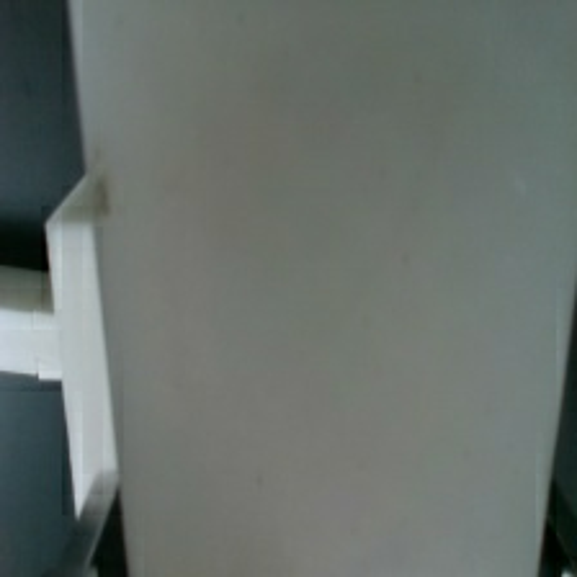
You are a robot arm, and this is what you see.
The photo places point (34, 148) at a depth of 21 cm.
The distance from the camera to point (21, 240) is 22 cm.
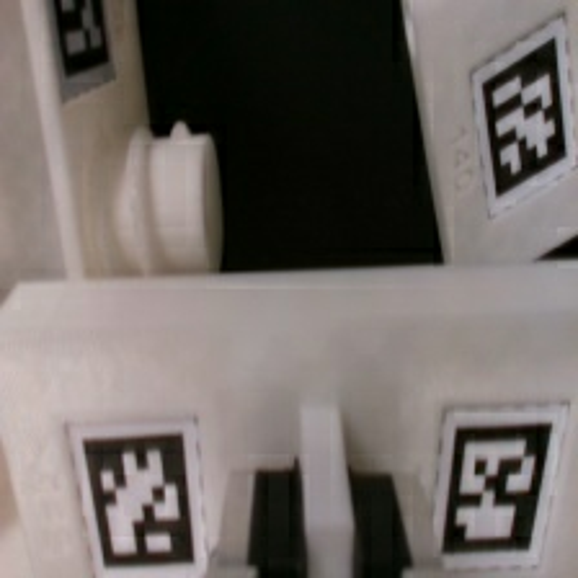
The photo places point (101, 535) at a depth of 8 cm.
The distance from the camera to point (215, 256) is 10 cm.
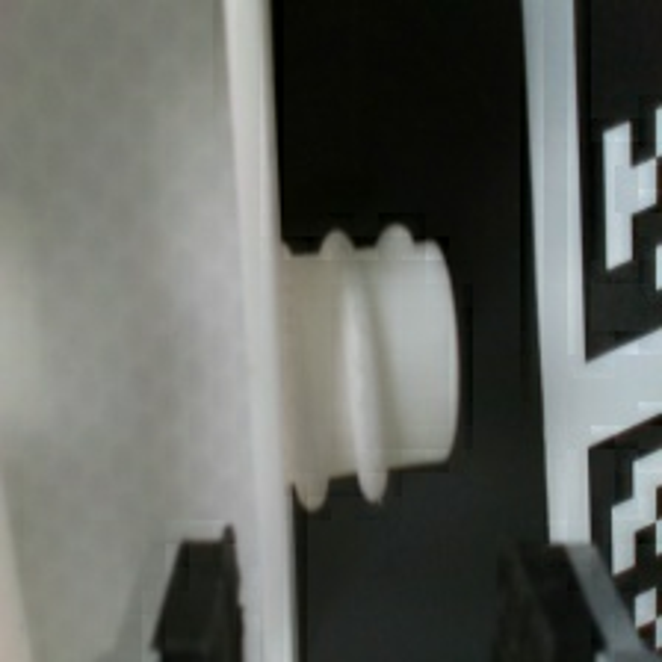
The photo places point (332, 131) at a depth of 10 cm.
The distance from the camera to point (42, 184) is 9 cm.
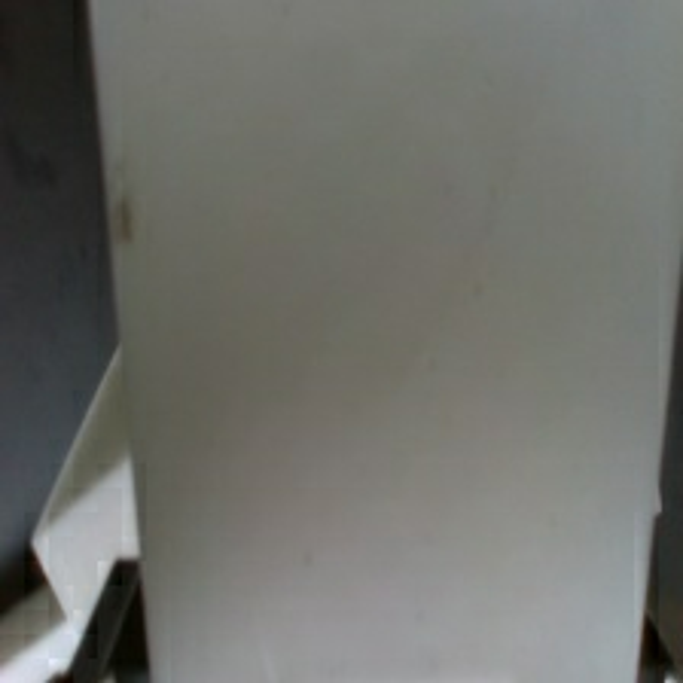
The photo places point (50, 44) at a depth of 20 cm.
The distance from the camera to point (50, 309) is 22 cm.
